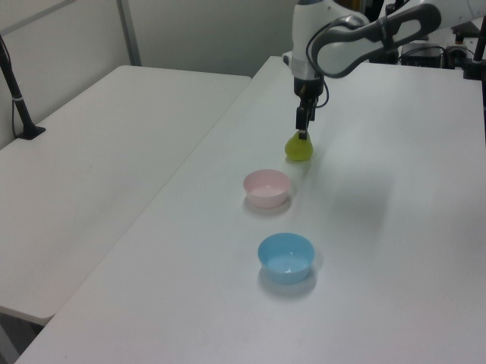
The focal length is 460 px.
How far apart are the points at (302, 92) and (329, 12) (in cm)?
20.2
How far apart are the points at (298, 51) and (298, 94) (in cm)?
11.4
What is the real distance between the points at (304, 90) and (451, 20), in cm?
36.4
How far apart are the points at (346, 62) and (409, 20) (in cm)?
14.0
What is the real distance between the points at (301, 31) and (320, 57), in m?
0.110
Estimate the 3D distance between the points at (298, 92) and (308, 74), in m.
0.064
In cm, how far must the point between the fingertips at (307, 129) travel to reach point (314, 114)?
4.9
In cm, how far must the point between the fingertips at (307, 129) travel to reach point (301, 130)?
6.4
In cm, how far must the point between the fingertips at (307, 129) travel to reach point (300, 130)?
6.4
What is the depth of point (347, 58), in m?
0.943
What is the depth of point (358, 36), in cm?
91.9
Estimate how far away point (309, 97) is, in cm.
114.3
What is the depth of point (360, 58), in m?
0.943
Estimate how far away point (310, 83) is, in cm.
111.9
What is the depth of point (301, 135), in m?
1.199
